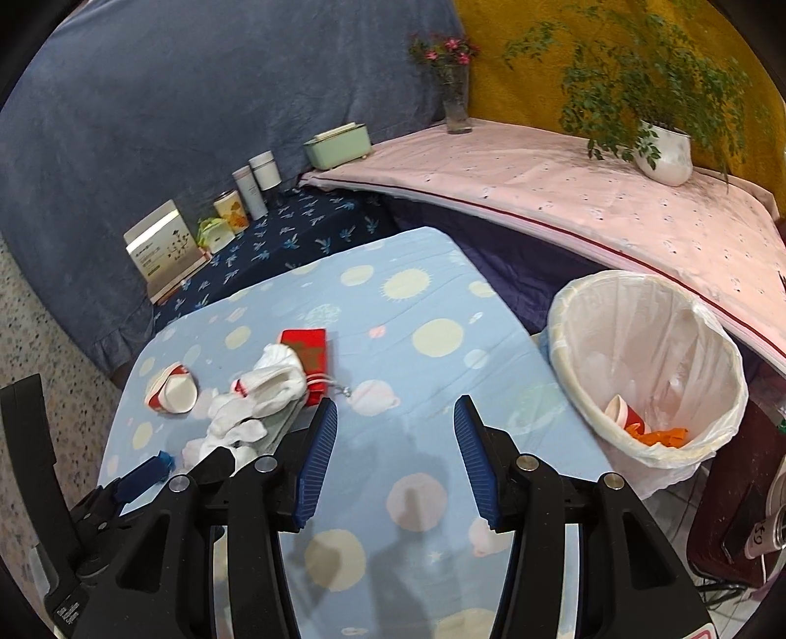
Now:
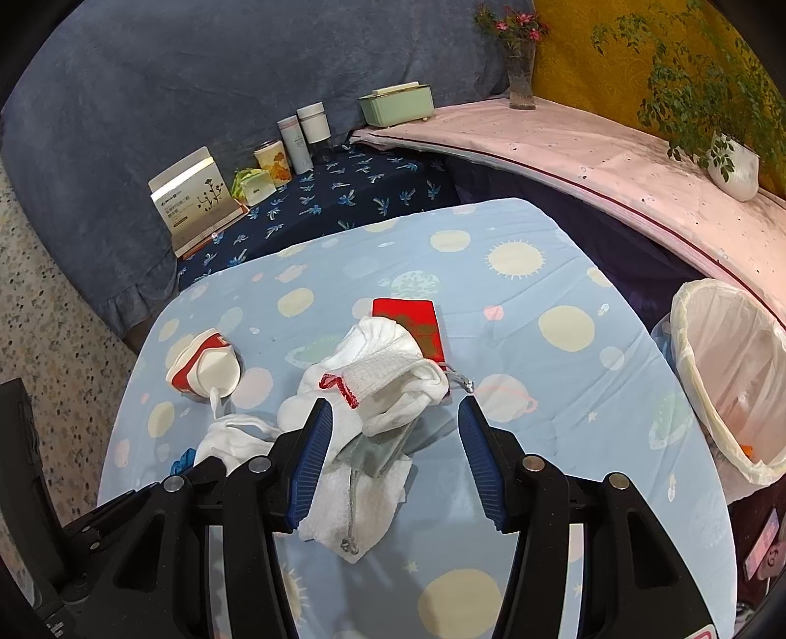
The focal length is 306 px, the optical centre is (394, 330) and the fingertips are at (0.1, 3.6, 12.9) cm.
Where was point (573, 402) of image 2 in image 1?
[431, 398]
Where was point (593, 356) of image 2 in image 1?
[457, 359]
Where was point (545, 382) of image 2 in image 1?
[409, 383]
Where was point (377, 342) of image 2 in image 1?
[274, 361]
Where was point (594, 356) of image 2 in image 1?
[459, 358]
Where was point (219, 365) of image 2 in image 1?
[181, 387]
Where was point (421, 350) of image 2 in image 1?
[302, 364]
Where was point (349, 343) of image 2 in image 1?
[259, 364]
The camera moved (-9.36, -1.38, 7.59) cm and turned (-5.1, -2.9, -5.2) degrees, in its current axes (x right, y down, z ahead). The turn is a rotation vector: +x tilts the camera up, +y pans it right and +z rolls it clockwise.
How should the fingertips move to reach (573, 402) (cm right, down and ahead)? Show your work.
In image 1: (431, 398)
Lens distortion: too large to triangulate
Depth by eye ≈ 20.0 cm
Right of the camera ≈ 13.6 cm
Down from the camera ≈ 5.5 cm
From the fingertips = (right, down, depth) - fingertips = (13.6, 5.5, 20.0) - (0.1, 3.6, 12.9) = (13.5, 1.9, 7.1) cm
Between the fingers? no
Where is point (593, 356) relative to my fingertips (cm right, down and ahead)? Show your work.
In image 1: (457, 359)
Lens distortion: too large to triangulate
Depth by eye ≈ 22.0 cm
Right of the camera ≈ 16.9 cm
Down from the camera ≈ 2.2 cm
From the fingertips = (right, down, depth) - fingertips = (16.9, 2.2, 22.0) - (0.1, 3.6, 12.9) = (16.8, -1.4, 9.1) cm
Between the fingers? no
